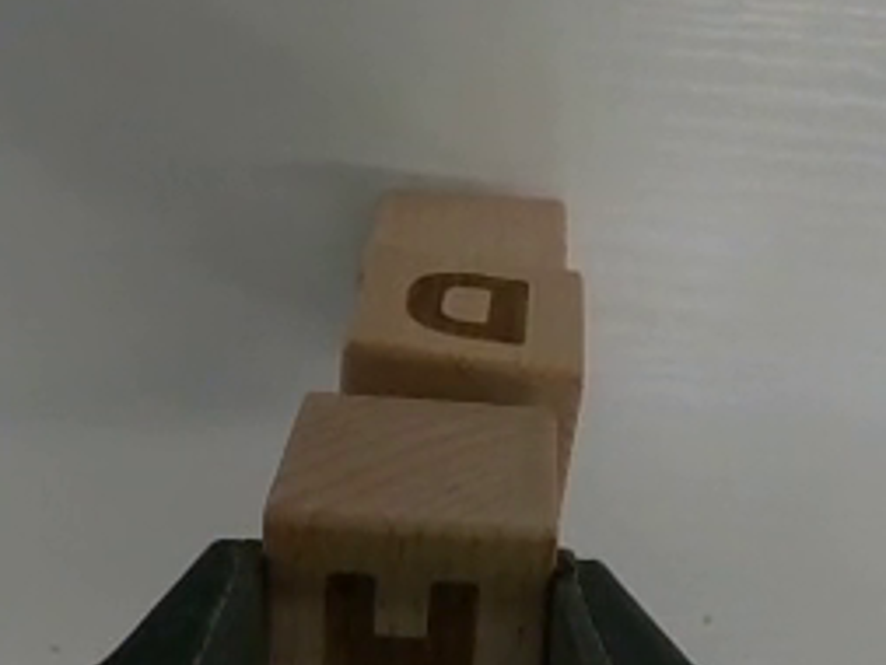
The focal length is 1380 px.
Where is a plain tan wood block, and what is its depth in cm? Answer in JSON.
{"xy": [478, 232], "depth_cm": 20.5}
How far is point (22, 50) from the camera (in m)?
0.214
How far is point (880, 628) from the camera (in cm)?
25.7
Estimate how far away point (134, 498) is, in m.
0.256
